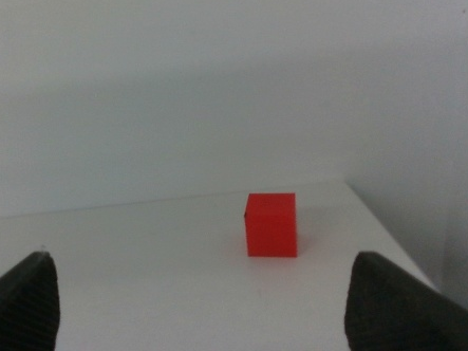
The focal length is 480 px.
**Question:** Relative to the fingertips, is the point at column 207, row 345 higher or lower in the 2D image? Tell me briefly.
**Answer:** The point at column 207, row 345 is lower in the 2D image.

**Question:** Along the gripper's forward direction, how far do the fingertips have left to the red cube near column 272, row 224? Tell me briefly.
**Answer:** Looks like 0.330m.

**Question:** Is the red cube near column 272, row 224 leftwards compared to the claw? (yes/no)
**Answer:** no

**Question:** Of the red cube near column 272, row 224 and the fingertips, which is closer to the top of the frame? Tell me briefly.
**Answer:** The red cube near column 272, row 224 is closer to the top edge than the fingertips.

